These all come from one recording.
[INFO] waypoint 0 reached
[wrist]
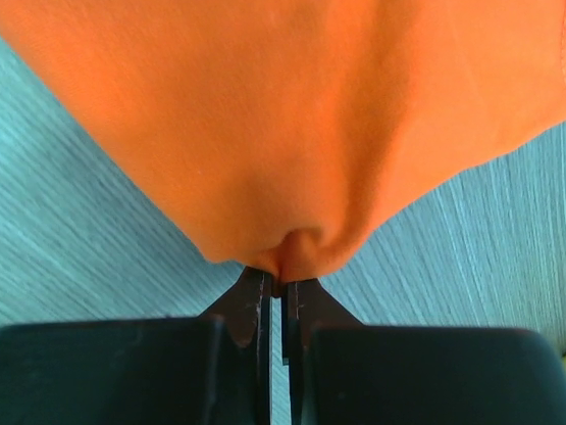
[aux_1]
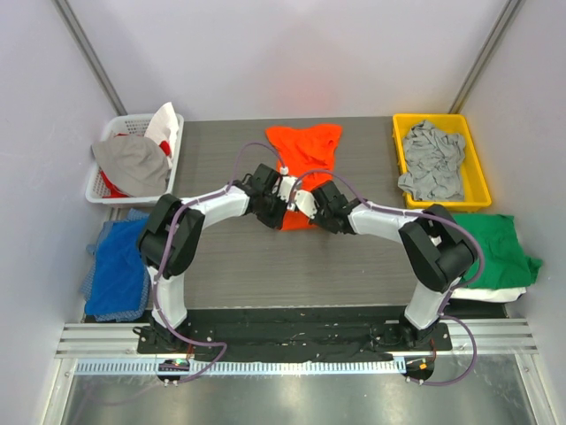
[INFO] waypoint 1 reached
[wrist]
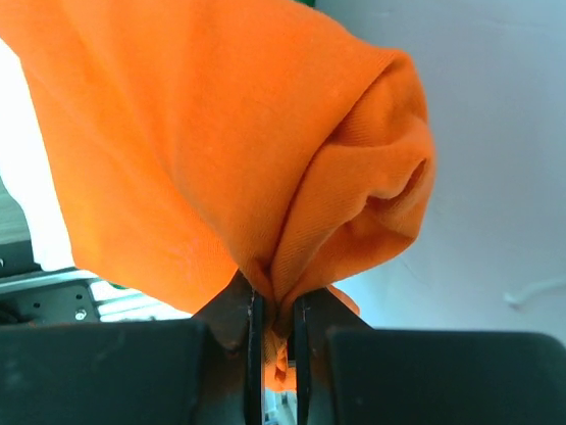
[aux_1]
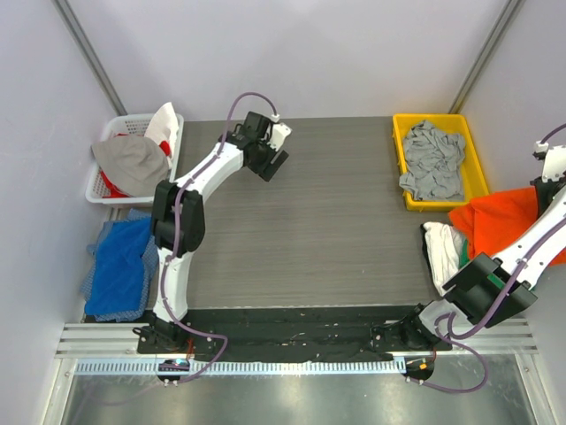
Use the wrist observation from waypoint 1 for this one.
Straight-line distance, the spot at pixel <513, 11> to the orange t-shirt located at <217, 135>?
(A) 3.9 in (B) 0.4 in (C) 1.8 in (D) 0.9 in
A
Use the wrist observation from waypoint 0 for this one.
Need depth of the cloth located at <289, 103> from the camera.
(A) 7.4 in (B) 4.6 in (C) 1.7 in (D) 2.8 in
B
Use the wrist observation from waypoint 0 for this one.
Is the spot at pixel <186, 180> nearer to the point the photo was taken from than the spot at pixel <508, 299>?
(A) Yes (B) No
A
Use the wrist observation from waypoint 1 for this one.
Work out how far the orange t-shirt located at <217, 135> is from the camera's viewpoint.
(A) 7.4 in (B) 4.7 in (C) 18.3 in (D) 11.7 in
B
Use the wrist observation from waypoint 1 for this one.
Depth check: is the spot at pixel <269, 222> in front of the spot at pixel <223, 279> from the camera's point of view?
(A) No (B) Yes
B
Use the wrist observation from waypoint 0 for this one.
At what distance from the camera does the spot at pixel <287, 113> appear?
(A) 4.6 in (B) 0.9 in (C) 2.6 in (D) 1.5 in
A
